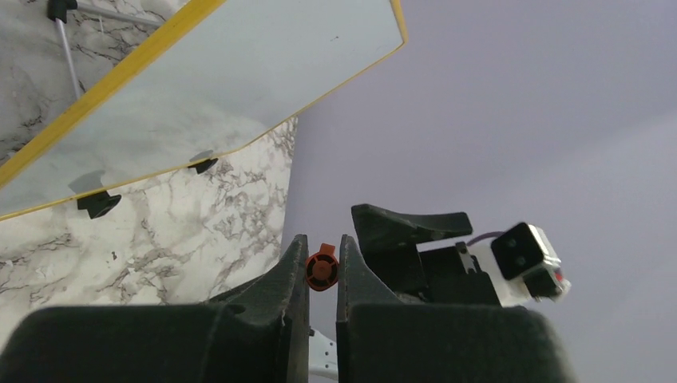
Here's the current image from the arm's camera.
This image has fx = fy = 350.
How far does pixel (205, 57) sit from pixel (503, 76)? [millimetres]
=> About 805 mm.
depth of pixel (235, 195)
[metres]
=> 0.582 m from the camera.
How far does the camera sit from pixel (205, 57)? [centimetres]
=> Roughly 16.0 cm from the viewpoint.
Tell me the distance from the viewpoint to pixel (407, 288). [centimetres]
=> Estimated at 28.7 cm.
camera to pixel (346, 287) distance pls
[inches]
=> 3.4 in.
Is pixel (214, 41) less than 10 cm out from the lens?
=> No.
